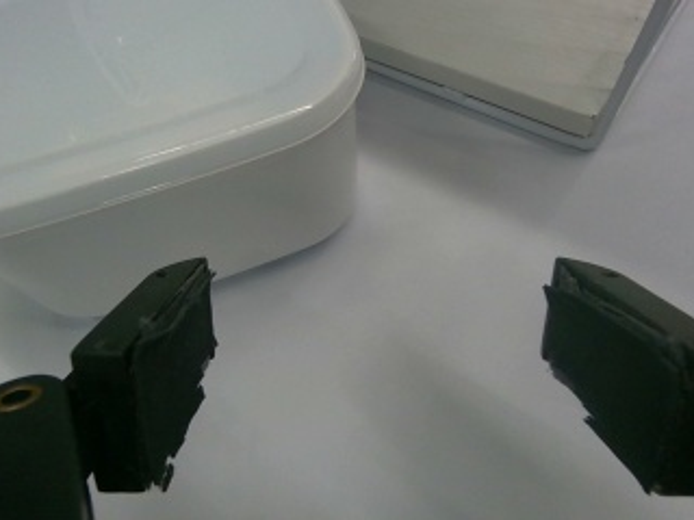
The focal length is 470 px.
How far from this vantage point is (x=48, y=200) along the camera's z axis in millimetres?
106

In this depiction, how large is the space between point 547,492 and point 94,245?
0.448 ft

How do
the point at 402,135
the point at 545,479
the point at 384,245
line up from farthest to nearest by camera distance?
the point at 402,135 → the point at 384,245 → the point at 545,479

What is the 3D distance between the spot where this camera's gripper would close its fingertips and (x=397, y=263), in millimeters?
52

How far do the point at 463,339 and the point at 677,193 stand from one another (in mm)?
97

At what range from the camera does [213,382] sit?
14.6 cm

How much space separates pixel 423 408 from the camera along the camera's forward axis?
0.450 ft

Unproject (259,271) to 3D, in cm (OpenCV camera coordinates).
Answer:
(-3.1, 0.4, 16.6)

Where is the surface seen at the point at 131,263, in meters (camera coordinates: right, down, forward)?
(-0.063, 0.001, 0.136)

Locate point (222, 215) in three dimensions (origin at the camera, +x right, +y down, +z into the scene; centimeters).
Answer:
(-3.5, -1.3, 13.3)

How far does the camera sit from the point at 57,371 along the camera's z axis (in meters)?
0.15

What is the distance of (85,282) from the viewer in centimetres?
13.7

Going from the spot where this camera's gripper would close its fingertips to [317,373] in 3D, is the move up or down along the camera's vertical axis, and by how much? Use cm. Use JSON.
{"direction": "down", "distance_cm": 2.9}

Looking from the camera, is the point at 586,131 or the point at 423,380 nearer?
the point at 423,380

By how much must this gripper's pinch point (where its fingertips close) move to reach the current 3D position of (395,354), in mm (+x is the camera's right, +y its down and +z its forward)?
(8, 23, 34)

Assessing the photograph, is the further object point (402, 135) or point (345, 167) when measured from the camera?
point (402, 135)

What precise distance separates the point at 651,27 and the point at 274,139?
11.9cm

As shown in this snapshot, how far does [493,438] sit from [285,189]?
0.09 meters

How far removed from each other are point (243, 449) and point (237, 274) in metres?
0.06

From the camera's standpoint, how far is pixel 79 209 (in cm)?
11.0

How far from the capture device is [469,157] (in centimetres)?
18.6

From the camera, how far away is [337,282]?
0.529ft

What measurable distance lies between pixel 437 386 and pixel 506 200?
7.5 cm

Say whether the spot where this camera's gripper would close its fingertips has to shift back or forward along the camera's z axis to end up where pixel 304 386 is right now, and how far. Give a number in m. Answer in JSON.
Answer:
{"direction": "forward", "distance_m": 0.031}

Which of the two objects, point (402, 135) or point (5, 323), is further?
point (402, 135)

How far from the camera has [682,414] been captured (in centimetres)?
6.5

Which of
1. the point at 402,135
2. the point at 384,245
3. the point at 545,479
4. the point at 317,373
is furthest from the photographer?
the point at 402,135
